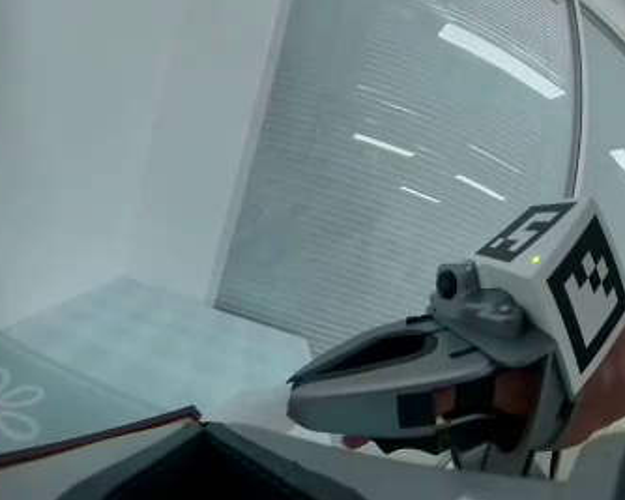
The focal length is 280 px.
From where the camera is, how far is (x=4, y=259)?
0.907 ft

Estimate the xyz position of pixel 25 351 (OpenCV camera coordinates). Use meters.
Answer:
(-0.438, 0.152, 0.269)

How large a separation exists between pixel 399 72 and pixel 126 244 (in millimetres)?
960

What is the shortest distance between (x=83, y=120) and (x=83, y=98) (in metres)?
0.04

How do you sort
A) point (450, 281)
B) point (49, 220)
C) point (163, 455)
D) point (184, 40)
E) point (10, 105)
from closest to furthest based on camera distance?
point (163, 455) → point (450, 281) → point (10, 105) → point (49, 220) → point (184, 40)

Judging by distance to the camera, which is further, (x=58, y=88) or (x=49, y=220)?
(x=49, y=220)

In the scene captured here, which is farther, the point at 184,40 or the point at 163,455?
the point at 184,40

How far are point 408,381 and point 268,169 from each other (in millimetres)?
742

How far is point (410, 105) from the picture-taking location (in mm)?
831

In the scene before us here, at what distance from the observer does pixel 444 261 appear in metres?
0.89

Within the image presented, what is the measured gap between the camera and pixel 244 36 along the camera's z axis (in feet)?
2.44

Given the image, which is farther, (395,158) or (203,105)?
(395,158)

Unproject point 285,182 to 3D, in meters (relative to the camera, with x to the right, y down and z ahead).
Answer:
(-0.070, -0.189, 0.799)

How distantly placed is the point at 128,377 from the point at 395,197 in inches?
31.49

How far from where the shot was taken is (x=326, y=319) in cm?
85.1

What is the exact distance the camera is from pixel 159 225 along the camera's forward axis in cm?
74.7

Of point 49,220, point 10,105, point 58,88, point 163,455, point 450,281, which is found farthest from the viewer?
point 49,220

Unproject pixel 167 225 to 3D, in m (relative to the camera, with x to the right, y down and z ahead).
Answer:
(-0.414, -0.082, 0.752)

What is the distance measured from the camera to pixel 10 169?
0.27 meters

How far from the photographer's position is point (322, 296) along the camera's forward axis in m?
0.84

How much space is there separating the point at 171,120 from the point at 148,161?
139 millimetres

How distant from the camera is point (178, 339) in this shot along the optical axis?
528 mm

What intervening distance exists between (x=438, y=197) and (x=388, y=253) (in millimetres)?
225
